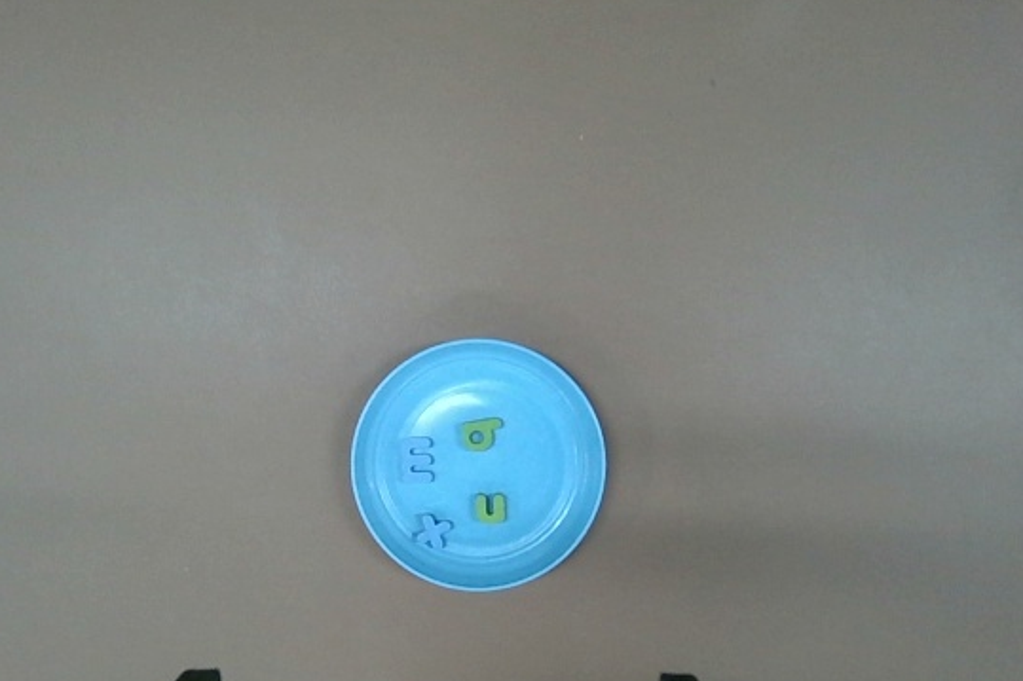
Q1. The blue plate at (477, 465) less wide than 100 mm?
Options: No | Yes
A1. No

